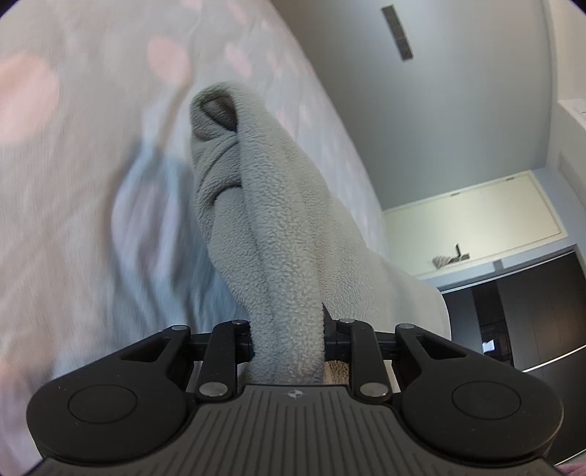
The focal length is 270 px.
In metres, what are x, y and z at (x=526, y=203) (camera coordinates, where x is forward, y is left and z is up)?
(1.931, -2.228, 0.408)

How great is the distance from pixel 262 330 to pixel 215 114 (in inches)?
4.31

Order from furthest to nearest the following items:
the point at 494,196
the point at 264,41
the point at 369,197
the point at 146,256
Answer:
the point at 494,196 → the point at 369,197 → the point at 264,41 → the point at 146,256

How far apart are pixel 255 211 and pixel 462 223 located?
2.626m

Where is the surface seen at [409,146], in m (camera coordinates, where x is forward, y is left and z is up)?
(2.057, -0.955, 0.838)

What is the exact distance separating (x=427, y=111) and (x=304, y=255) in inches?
87.50

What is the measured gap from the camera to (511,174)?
2149mm

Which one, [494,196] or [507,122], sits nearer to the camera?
[507,122]

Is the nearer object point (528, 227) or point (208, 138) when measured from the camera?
point (208, 138)

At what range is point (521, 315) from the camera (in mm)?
1608

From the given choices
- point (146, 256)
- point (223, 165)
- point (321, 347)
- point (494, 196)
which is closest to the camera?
point (321, 347)

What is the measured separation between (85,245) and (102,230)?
1.5 centimetres

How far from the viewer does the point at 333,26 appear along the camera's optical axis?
1.305 m

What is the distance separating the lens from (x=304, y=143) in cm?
50.3

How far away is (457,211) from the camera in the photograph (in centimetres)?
228.7

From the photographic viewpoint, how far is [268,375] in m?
0.095

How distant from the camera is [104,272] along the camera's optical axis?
0.125 m

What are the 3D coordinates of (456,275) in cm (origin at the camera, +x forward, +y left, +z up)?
(201.7, -135.6, -25.0)

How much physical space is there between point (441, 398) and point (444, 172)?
2.683 meters

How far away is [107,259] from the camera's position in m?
0.129

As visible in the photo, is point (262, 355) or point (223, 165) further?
point (223, 165)

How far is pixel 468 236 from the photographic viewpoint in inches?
83.45

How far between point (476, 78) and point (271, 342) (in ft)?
7.705
